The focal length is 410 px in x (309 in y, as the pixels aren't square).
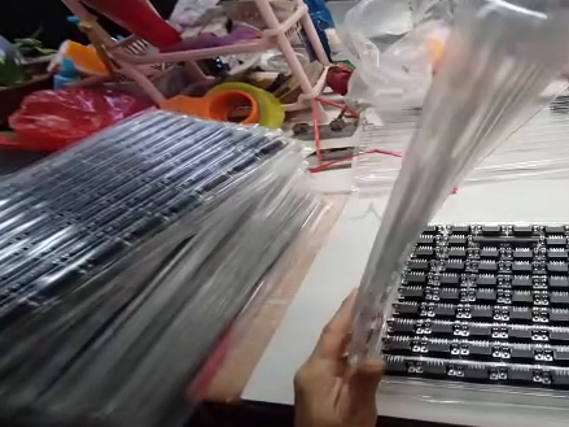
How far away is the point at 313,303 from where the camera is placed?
0.414 meters

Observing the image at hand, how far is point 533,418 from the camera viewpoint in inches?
9.95

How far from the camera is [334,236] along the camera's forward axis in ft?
1.500

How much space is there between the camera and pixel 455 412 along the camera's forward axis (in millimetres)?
282

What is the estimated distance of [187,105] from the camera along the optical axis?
0.738 m

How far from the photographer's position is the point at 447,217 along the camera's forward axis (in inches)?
16.34
